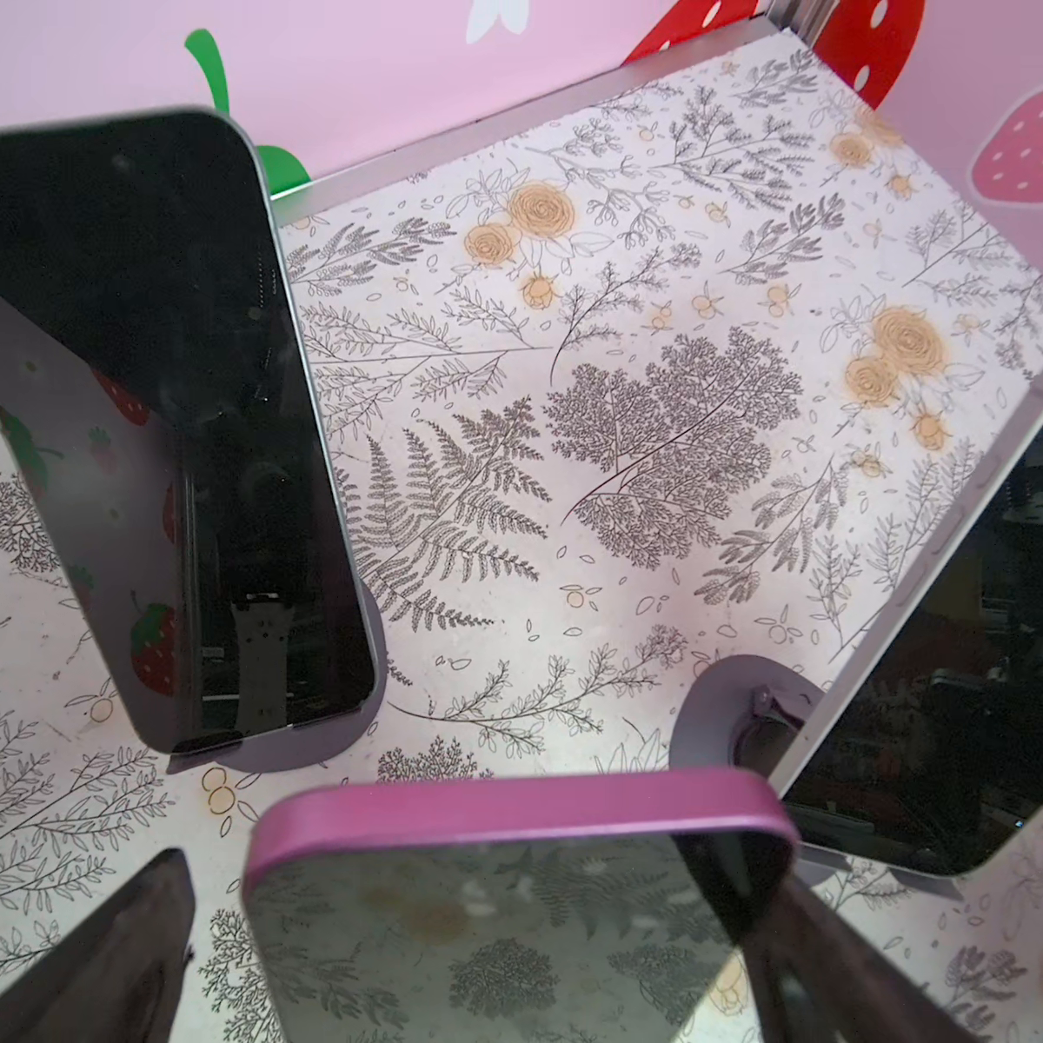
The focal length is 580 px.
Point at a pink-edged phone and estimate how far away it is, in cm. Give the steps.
Pixel: (547, 910)
Endpoints: (251, 926), (767, 901)
Apparent size = √((767 − 251)² + (926 − 901)²) = 517 px
Actual size ≈ 6.8 cm
Depth = focal length × actual size ÷ apparent size = 580 × 6.8 ÷ 517 = 7.6 cm
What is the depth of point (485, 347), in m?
0.305
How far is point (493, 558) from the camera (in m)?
0.267
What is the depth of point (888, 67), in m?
0.440
